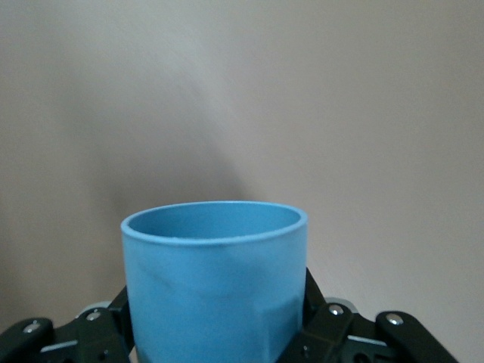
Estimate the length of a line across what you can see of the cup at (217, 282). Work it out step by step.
Actual span ≈ 6.7 cm
Edge pixels: (126, 282), (304, 282)
Apparent span = 304 − 126 = 178 px
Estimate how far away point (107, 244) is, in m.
0.223
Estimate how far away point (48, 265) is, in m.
0.222
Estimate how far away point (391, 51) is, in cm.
25.1
